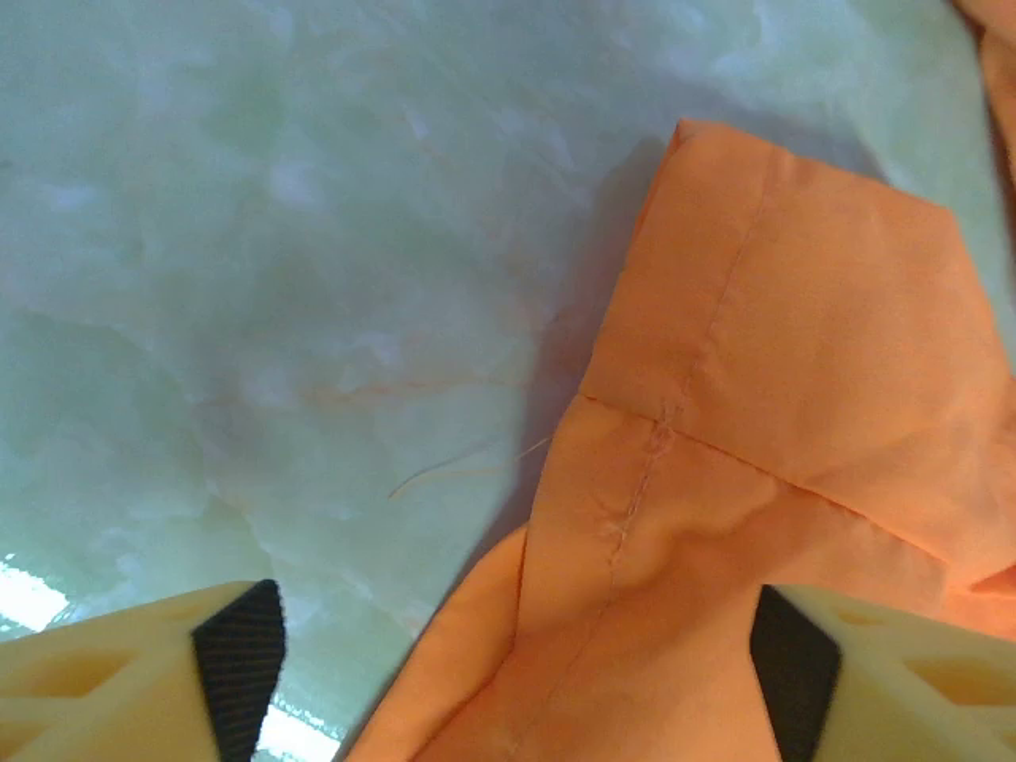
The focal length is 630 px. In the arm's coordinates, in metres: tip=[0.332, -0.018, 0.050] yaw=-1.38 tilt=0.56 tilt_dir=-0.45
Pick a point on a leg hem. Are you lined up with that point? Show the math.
Leg hem: pixel (746, 302)
Spot straight below the gripper: (455, 513)
Error right in the picture ≈ 0.052 m
Error up in the picture ≈ 0.043 m
Picture right, in the arm's axes = (cos(yaw), sin(yaw)) = (cos(-1.38), sin(-1.38)) = (0.190, -0.982)
Picture up, in the arm's axes = (-sin(yaw), cos(yaw)) = (0.982, 0.190)
Move = error right × picture right + error up × picture up = 0.052 × (0.190, -0.982) + 0.043 × (0.982, 0.190) = (0.052, -0.043) m
Target = tip + move = (0.332, -0.018) + (0.052, -0.043) = (0.384, -0.061) m
Distance to move = √(0.052² + (-0.043)²) = 0.067 m
Lined up (within 0.02 m)? 0.067 ≥ 0.02, so no
